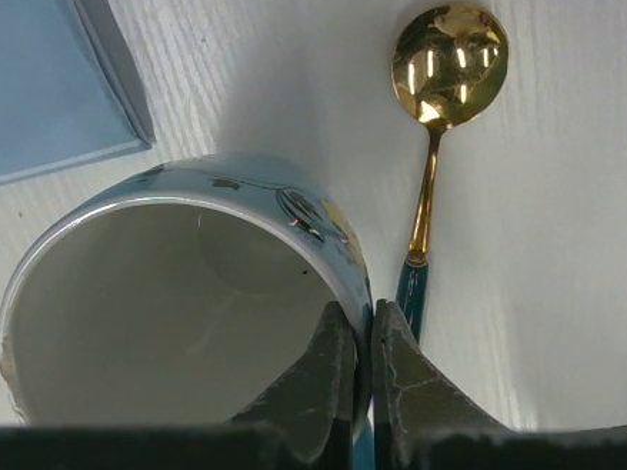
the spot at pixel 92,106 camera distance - 0.23 m
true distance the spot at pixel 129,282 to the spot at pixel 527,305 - 0.17 m
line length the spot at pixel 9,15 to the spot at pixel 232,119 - 0.08 m
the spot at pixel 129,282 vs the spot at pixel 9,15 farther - the spot at pixel 9,15
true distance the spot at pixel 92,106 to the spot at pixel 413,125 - 0.12 m
